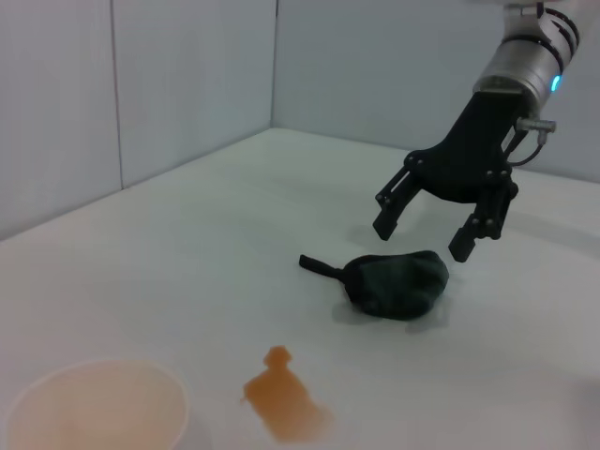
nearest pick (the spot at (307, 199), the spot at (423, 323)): the spot at (423, 323)
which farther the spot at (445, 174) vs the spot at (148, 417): the spot at (445, 174)
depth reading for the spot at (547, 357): 17.0 in
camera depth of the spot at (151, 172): 28.0 in
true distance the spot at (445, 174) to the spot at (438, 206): 9.6 in
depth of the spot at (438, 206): 27.6 in
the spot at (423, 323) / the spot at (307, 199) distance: 10.6 in
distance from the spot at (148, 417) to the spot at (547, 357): 12.2 in
